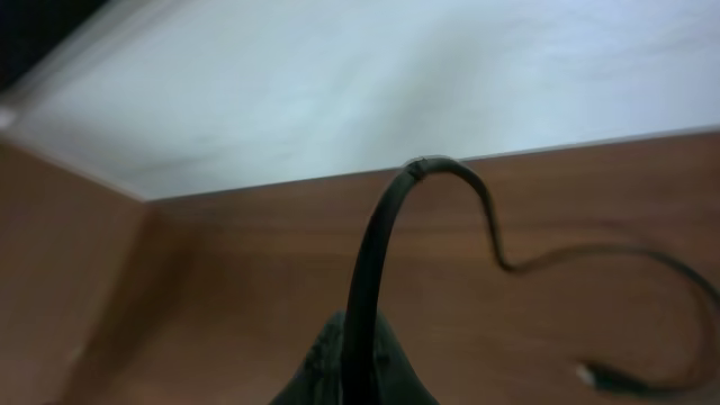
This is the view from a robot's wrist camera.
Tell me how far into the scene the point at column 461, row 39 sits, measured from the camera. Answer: Looks like 0.350 meters.
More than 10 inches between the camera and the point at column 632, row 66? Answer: Yes.
